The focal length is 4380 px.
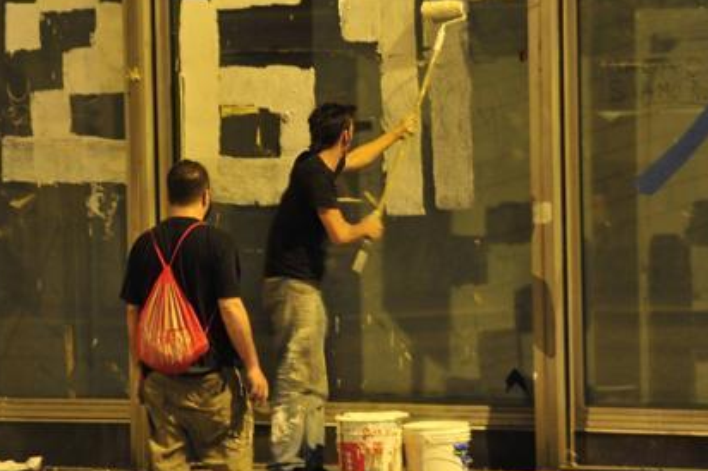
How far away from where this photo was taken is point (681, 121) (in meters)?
20.7

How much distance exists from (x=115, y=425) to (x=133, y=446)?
0.80ft

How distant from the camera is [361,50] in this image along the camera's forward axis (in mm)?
21575

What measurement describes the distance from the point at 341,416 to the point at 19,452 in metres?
2.56

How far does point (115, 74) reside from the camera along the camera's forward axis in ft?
72.6

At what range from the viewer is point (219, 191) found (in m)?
22.0

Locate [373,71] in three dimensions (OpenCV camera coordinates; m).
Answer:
(0.10, -0.81, 21.53)

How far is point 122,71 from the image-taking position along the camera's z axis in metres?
22.1

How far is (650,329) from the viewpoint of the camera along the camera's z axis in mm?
20830

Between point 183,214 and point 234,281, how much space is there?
38 cm

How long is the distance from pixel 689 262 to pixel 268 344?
2.39m

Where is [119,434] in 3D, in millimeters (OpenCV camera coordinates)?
(-1178, 997, 21994)

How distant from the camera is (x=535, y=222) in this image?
2073 centimetres

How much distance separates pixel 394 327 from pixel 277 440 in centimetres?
178

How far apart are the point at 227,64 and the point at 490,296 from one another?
1.81 meters

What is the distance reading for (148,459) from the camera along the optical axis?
21.6m

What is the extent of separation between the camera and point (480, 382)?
2139cm

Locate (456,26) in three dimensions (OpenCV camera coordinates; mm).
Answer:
(497, -1016, 21314)
